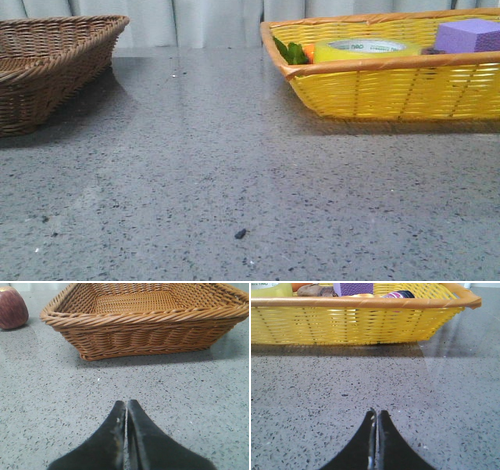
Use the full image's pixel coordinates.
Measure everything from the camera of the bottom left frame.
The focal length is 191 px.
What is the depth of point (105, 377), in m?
0.220
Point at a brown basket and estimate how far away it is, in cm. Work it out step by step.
Pixel: (136, 325)
Edge pixels: (44, 321), (240, 321)
Apparent size = 240 - 44 = 196 px
Physical size ≈ 20.4 cm
Distance from the camera = focal length · physical size / apparent size = 191 · 20.4 / 196 = 19.9 cm
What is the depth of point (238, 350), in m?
0.250
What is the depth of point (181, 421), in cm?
16.3
